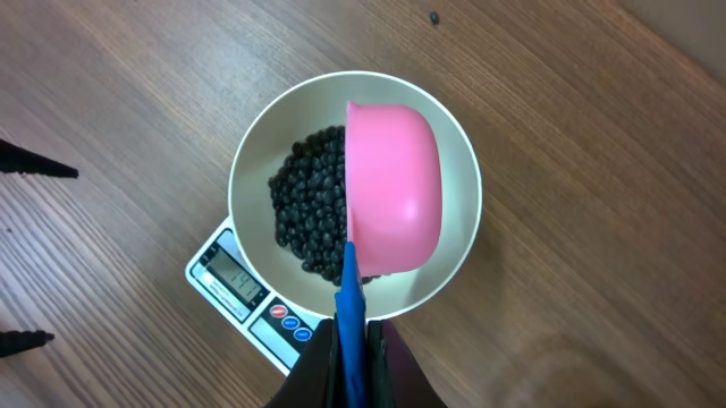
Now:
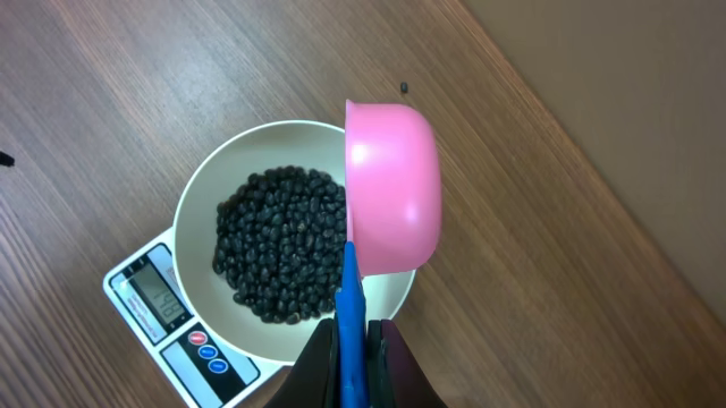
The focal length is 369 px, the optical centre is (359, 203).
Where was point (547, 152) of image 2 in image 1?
[616, 49]
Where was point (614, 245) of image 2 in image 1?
[722, 138]
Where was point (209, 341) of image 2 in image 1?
[289, 313]
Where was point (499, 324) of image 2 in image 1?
[589, 251]
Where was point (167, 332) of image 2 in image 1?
[250, 310]
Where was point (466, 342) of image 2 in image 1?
[554, 276]
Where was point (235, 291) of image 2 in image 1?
[302, 261]
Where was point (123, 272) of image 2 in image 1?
[199, 261]
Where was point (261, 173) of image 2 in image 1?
[303, 141]
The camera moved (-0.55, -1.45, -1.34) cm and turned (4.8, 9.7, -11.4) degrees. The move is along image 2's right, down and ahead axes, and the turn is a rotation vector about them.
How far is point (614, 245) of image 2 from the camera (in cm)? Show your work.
Match in image 1: (722, 138)
Lens distortion: small
Without the rotation = (722, 138) rotated by (-4.8, -9.7, 11.4) degrees = (617, 233)
Disparity in y = 233 - 245 = -12 px
Pixels from centre = 233 - 203 = 30 px
Depth = (focal length · move down - pixels from centre · move ahead) / disparity = (369 · (-1.45) - 30 · (-1.34)) / (-12) = (-535.05 - (-40.2)) / (-12) = -494.85 / (-12) = 41.2 cm
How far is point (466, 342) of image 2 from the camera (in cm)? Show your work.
Match in image 1: (554, 276)
Lens distortion: small
Without the rotation = (554, 276) rotated by (-4.8, -9.7, 11.4) degrees = (464, 332)
Disparity in y = 332 - 342 = -10 px
Pixels from centre = 332 - 203 = 129 px
Depth = (focal length · move down - pixels from centre · move ahead) / disparity = (369 · (-1.45) - 129 · (-1.34)) / (-10) = (-535.05 - (-172.86)) / (-10) = -362.19 / (-10) = 36.2 cm
